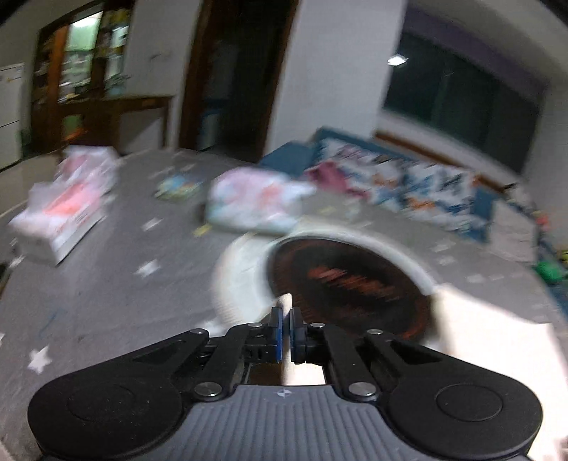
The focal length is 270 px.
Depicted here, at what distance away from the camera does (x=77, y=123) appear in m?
2.34

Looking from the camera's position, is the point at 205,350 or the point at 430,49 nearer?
the point at 205,350

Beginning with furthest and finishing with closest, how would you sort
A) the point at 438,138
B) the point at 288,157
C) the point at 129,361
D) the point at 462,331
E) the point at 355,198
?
1. the point at 438,138
2. the point at 288,157
3. the point at 355,198
4. the point at 462,331
5. the point at 129,361

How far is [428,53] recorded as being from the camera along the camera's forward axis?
5.984ft

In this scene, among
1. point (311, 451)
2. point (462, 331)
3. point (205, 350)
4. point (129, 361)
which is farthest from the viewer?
point (462, 331)

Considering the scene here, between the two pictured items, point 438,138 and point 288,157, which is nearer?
point 288,157

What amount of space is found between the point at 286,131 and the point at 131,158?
5.287 feet

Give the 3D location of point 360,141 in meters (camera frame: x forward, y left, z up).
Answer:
(1.754, -0.543, 0.790)

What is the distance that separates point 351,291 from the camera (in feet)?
1.04

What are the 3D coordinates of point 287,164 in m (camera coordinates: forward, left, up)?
(1.245, -0.008, 0.416)

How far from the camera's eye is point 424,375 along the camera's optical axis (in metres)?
0.06

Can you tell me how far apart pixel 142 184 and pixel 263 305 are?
35.3 cm

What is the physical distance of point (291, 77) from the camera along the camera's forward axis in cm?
171.9

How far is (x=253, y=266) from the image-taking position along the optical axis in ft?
1.03

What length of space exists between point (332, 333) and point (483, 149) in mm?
3204

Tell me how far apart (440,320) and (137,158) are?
2.330ft

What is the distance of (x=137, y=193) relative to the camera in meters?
0.41

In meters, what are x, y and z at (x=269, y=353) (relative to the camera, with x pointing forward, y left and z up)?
(0.103, 0.006, -0.042)

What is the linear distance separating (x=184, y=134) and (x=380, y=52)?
5.946 ft

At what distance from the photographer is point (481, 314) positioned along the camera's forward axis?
0.998 feet

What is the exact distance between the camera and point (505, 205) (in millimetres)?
1616

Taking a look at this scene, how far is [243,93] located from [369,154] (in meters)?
2.32

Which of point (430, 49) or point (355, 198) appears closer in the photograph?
point (355, 198)
